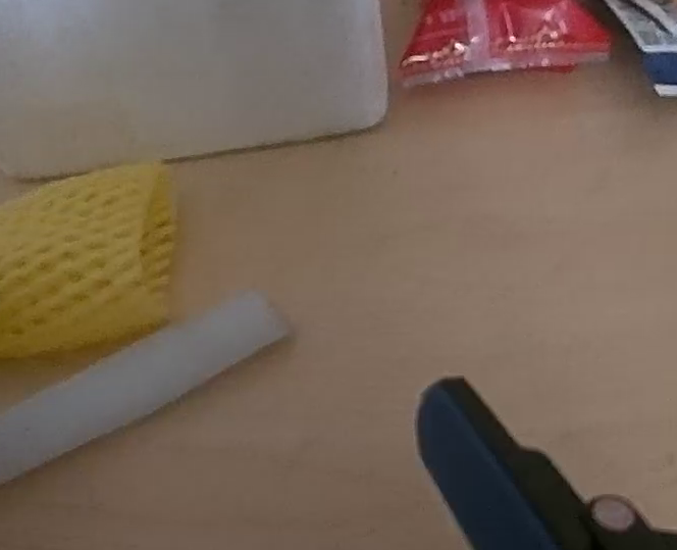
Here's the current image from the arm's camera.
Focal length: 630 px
<question>How far off is the spot at pixel x=438, y=442 from whoever took this picture?</question>
<answer>10.7 cm.</answer>
<question>Give a pixel on a desk, and its distance along the optical axis in centimetres. It may not be in the frame, in which case answer 'not visible'.</question>
<answer>x=511, y=323, 17.7 cm</answer>
<question>How much distance separates the camera from the spot at pixel x=85, y=18?</question>
<answer>18.4 cm.</answer>
